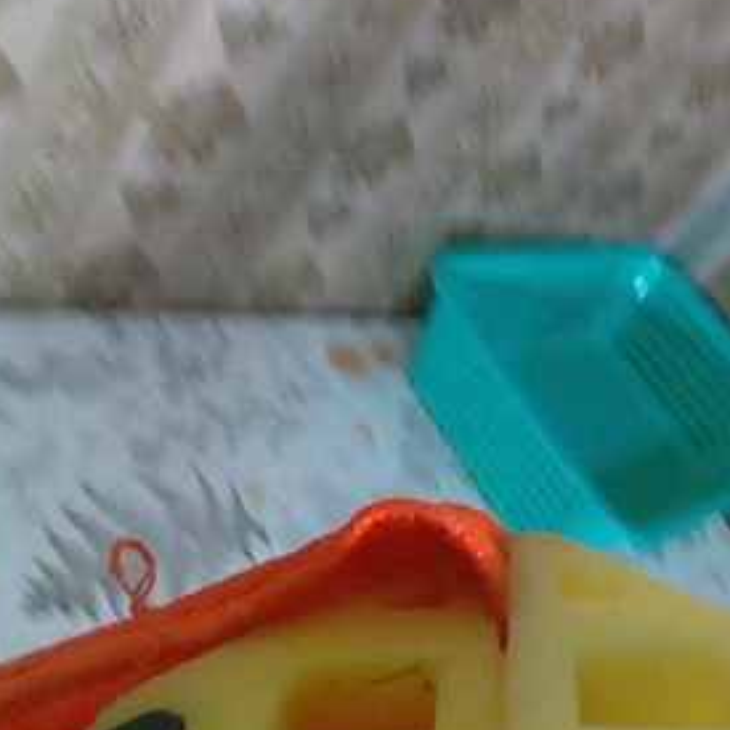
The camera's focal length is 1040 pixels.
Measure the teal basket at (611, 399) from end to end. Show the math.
Physical size ≈ 26.3 cm
Edges: (506, 246), (691, 528)
Size in the image = √((691 - 506)² + (528 - 246)²) = 337 px
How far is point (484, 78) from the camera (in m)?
0.727
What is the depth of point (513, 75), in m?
0.739
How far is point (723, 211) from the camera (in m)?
1.011
